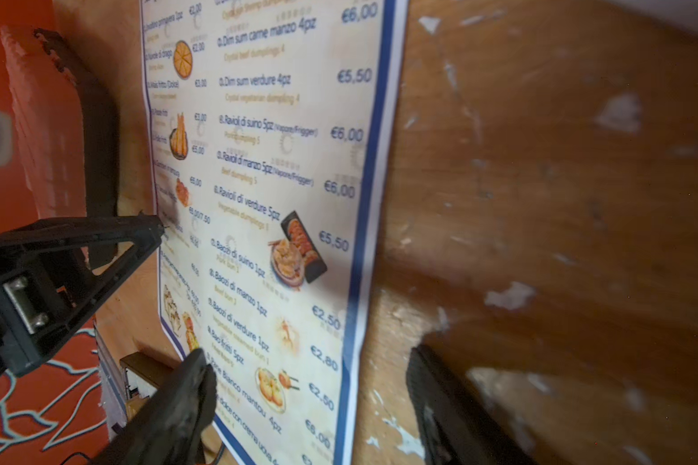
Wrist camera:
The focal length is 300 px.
Operator: How far up or down in the gripper frame must the TCP shift to be aligned with the flexible glossy white menu sheet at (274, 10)?
(1) 9.5 centimetres up
(2) 9.5 centimetres down
Robot: 1
Operator: To get my fingers lined up with the flexible glossy white menu sheet, which way and how far do I move sideways?
Robot: 1.6 centimetres to the left.
Operator: how much further forward from fingertips to the flexible glossy white menu sheet
(1) 7.6 centimetres
(2) 2.4 centimetres
(3) 4.3 centimetres
(4) 13.4 centimetres
Robot: 1
